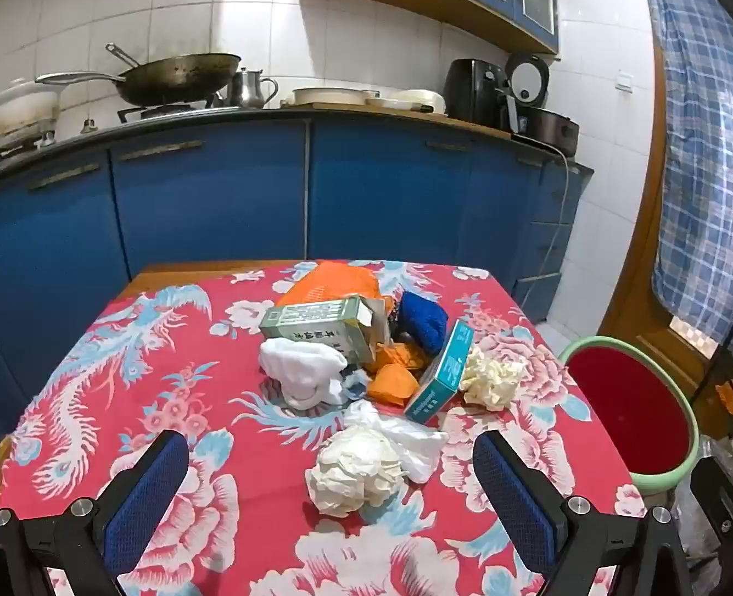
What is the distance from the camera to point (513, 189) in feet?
3.258

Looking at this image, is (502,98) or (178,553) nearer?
(178,553)

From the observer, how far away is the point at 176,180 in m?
0.524

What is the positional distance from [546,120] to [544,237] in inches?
18.43

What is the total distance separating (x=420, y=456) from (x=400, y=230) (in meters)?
0.697

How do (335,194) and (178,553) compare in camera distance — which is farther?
(335,194)

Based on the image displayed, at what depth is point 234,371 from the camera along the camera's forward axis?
11.39 inches

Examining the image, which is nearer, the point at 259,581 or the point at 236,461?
the point at 259,581

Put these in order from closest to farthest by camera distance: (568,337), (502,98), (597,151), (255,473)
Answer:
(255,473), (502,98), (597,151), (568,337)

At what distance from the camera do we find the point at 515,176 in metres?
0.970

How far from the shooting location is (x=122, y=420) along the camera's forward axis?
218mm

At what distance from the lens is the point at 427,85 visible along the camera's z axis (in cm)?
120.8

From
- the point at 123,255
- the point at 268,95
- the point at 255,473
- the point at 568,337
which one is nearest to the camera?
the point at 255,473

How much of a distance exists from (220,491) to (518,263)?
1.242 m

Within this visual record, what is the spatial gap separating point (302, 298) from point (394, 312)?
0.092 meters

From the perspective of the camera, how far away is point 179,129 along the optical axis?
1.596ft

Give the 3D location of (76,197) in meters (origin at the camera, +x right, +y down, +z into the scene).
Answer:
(-0.504, -0.200, 0.420)

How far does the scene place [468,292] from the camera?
0.471 m

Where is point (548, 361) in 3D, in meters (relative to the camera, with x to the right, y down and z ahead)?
(0.208, 0.066, 0.341)

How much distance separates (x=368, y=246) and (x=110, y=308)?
0.588 meters

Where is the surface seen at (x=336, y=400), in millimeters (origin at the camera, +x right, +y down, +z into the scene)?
(-23, 82, 262)

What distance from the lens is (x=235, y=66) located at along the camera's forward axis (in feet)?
2.118
